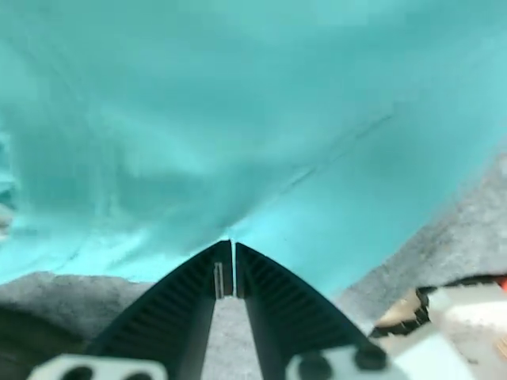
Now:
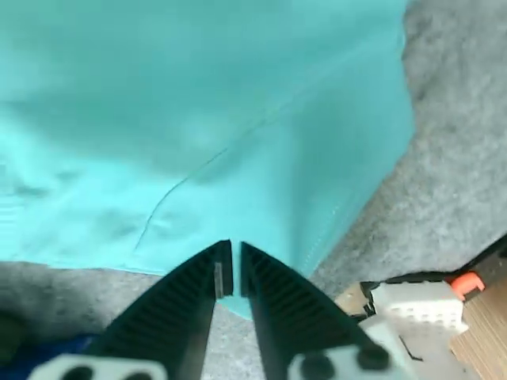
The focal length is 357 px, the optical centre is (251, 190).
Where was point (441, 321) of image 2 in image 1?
[493, 324]
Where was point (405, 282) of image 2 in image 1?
[460, 285]
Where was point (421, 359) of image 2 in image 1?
[477, 363]
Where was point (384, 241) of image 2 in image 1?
[449, 244]
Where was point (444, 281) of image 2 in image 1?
[495, 283]
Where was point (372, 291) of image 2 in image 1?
[429, 296]
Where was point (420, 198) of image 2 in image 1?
[491, 202]
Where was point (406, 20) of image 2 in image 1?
out of view
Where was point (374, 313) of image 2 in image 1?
[427, 319]
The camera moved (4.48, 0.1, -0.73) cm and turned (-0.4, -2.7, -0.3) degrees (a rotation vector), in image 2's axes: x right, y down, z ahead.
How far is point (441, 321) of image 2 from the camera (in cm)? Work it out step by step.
Match in image 1: (493, 324)
Lens distortion: small
Without the rotation = (493, 324) rotated by (0.4, 2.7, 0.3) degrees = (517, 327)
Disparity in x = 517 − 441 = 76 px
Pixels from centre = 517 − 251 = 266 px
Depth = (focal length × move right − pixels from centre × move ahead) / disparity = (357 × 4.48 − 266 × (-0.73)) / 76 = (1599.36 − (-194.18)) / 76 = 1793.54 / 76 = 23.6 cm
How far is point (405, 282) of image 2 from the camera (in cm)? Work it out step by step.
Match in image 1: (460, 285)
Lens distortion: small
Without the rotation = (460, 285) rotated by (0.4, 2.7, 0.3) degrees = (482, 286)
Disparity in x = 482 − 405 = 77 px
Pixels from centre = 482 − 251 = 231 px
Depth = (focal length × move right − pixels from centre × move ahead) / disparity = (357 × 4.48 − 231 × (-0.73)) / 77 = (1599.36 − (-168.63)) / 77 = 1767.99 / 77 = 23.0 cm
